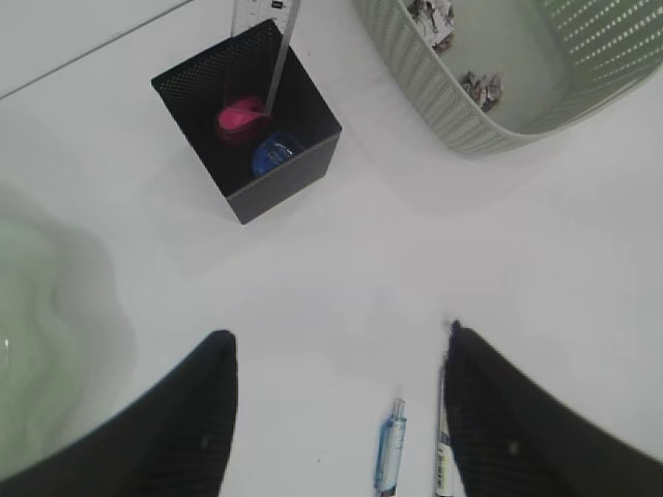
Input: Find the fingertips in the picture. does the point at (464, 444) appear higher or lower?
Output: lower
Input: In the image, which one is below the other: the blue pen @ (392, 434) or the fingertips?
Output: the blue pen @ (392, 434)
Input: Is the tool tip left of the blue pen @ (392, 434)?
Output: yes
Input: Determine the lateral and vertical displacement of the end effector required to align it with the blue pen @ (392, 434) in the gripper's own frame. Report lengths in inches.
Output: 1.5 to the right / 7.2 down
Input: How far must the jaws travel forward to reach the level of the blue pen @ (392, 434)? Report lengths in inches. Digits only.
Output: 7.0
